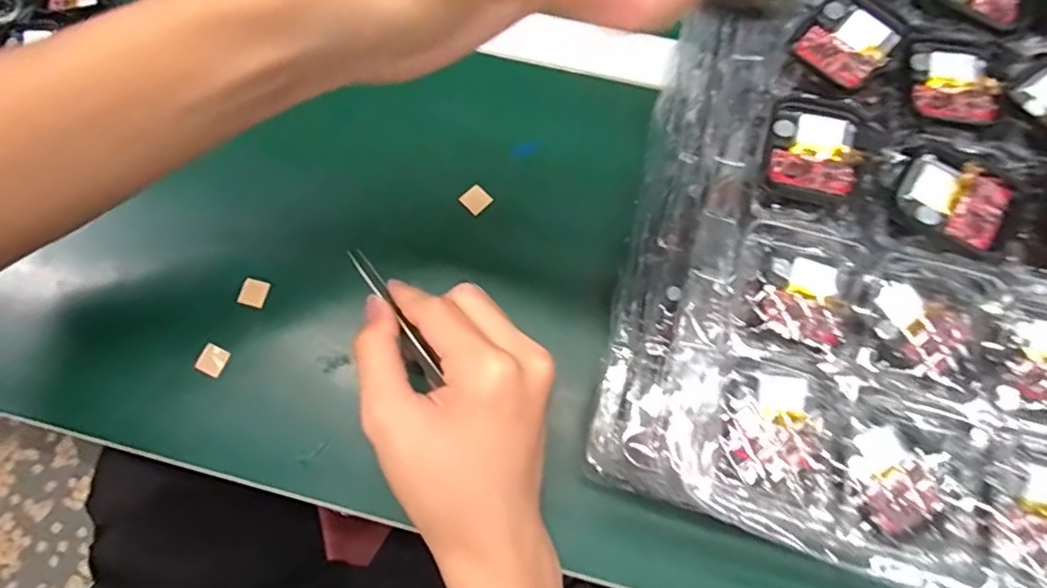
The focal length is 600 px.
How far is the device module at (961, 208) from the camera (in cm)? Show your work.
Endpoints: (904, 173), (1003, 220)
Real size ≈ 4.2 cm
Size in the image = √((1003 − 904)² + (220 − 173)²) = 110 px
Depth = focal length × real size ÷ size in the image = 600 × 4.2 ÷ 110 = 22.9 cm
